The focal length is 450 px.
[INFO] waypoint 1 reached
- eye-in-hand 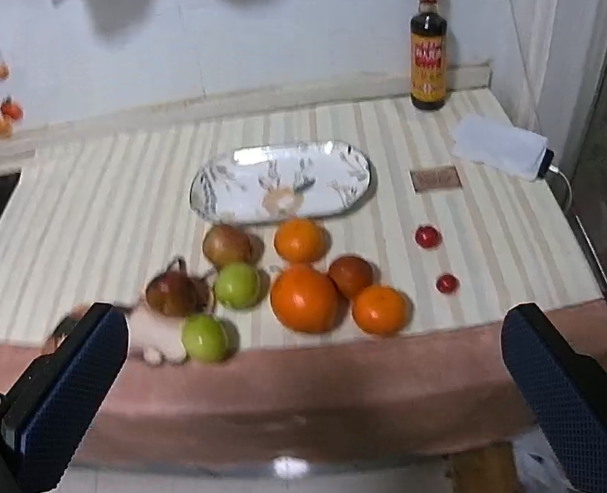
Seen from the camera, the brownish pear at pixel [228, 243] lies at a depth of 22.9 inches.
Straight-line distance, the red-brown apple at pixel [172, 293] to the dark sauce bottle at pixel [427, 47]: 21.1 inches.
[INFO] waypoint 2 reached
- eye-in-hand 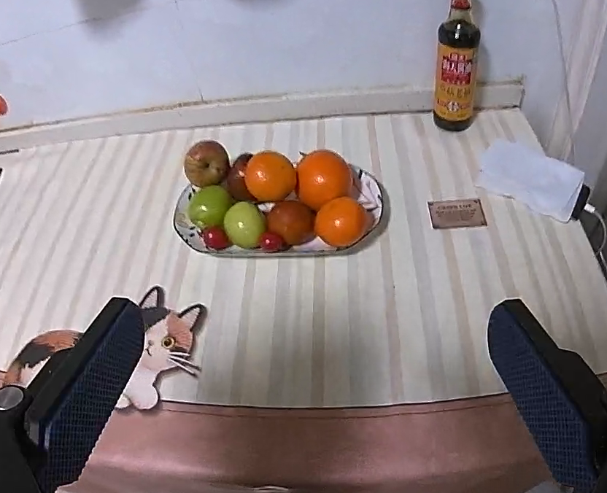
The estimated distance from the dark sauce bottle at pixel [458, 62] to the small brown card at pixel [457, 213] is 8.4 inches.
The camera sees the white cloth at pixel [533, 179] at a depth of 22.3 inches.
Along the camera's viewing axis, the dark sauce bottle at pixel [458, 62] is 22.6 inches out.
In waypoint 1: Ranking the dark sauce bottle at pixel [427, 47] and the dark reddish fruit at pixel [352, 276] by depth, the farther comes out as the dark sauce bottle.
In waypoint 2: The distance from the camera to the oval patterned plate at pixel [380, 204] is 22.3 inches.
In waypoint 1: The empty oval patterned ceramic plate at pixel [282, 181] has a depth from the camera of 27.3 inches.
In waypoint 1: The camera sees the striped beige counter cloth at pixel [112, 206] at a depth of 28.5 inches.
